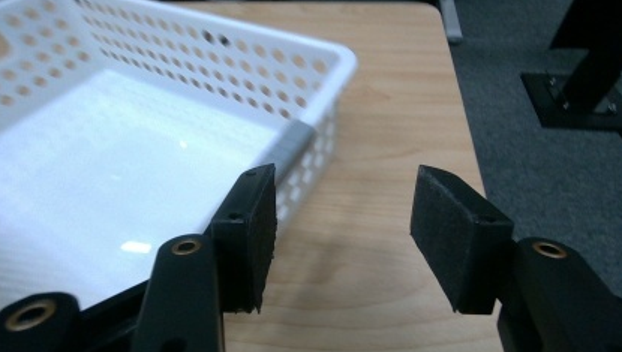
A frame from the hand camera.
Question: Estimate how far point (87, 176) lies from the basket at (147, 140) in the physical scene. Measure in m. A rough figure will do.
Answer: 0.05 m.

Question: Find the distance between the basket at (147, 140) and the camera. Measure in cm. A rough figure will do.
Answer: 27 cm.

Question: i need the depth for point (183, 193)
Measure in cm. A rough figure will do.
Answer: 23 cm.

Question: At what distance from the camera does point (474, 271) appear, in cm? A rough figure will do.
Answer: 7 cm.

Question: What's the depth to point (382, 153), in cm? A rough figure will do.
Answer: 25 cm.

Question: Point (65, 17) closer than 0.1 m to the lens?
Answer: No.

